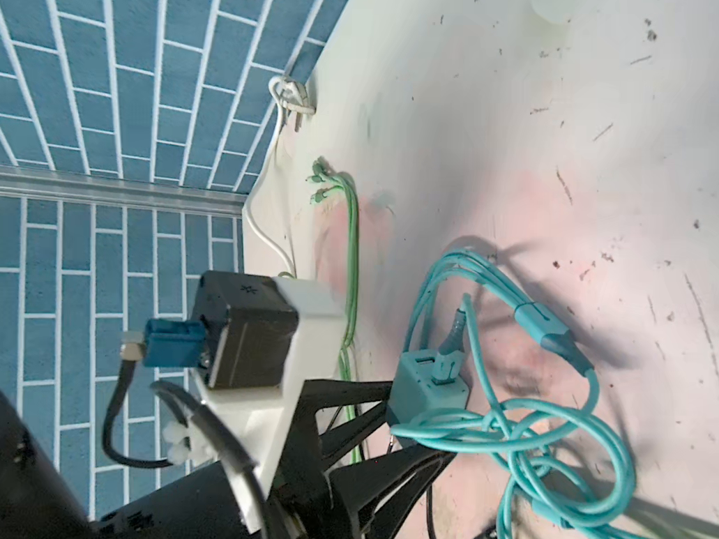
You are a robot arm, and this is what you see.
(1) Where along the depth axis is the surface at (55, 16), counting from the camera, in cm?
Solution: 51.3
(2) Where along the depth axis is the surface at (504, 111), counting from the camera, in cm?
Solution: 22.7
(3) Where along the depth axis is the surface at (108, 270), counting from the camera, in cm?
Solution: 84.0
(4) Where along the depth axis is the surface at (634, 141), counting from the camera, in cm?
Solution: 15.8
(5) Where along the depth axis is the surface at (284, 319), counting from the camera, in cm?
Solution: 17.0
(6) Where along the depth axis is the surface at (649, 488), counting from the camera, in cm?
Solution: 14.3
